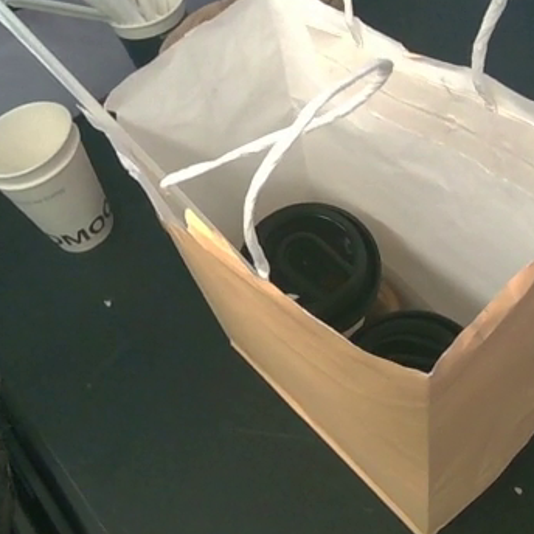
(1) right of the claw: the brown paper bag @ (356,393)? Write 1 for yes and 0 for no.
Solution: 1
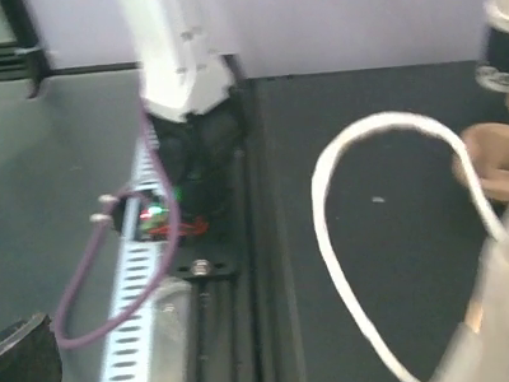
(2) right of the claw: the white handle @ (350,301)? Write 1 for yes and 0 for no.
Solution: 1
